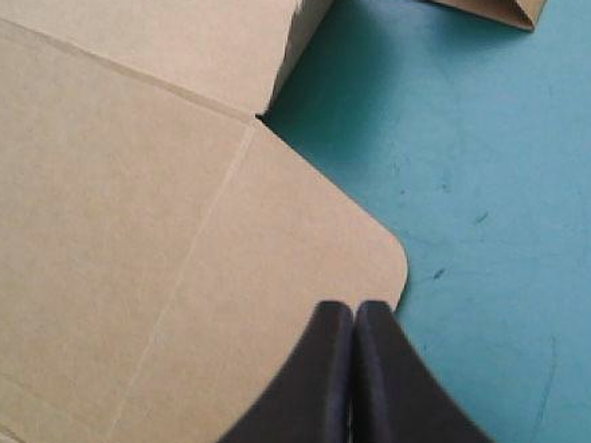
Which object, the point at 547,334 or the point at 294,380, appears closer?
the point at 294,380

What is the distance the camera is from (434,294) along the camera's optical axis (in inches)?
11.78

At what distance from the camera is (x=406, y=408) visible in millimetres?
84

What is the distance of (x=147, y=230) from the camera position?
33.4 cm

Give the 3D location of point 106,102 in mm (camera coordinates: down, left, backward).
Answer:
(-63, 99, -356)

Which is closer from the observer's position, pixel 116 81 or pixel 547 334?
pixel 547 334

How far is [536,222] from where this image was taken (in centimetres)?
29.6

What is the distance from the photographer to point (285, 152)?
0.329 m

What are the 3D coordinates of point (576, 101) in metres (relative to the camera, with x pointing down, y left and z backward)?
(-0.057, -0.134, -0.306)

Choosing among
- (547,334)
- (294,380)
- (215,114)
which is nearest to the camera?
(294,380)

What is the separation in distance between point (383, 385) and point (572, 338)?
0.221 metres

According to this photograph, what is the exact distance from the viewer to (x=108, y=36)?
36.8 centimetres

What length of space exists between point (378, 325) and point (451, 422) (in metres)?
0.028

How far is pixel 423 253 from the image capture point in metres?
0.305

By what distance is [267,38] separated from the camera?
349 mm

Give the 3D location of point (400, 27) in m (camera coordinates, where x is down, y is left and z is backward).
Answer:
(-0.101, -0.055, -0.337)

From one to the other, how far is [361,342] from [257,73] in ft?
0.862

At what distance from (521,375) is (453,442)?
0.224 metres

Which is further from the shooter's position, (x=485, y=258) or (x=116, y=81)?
(x=116, y=81)

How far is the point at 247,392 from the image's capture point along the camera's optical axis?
0.305 m

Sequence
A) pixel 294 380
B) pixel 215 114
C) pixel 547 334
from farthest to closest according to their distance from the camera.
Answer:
pixel 215 114 → pixel 547 334 → pixel 294 380

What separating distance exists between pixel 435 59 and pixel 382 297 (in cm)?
12.3

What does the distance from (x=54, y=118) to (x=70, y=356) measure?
124mm
